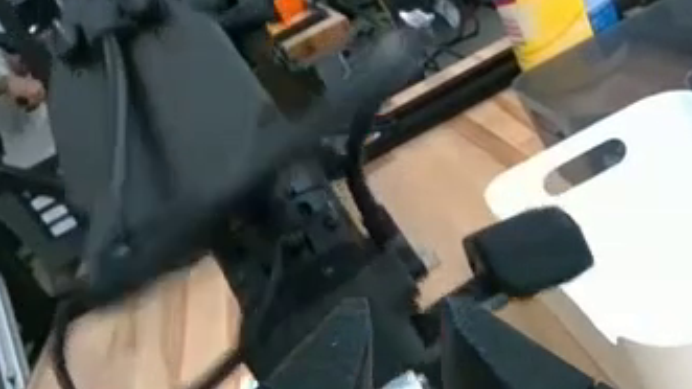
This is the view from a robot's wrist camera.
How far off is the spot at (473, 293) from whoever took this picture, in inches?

10.1 in

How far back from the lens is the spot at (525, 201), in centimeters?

41.3 cm

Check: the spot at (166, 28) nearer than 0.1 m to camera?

no

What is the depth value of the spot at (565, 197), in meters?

0.421 m

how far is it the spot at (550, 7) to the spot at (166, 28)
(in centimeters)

53.1 cm

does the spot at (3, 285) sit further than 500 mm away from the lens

yes

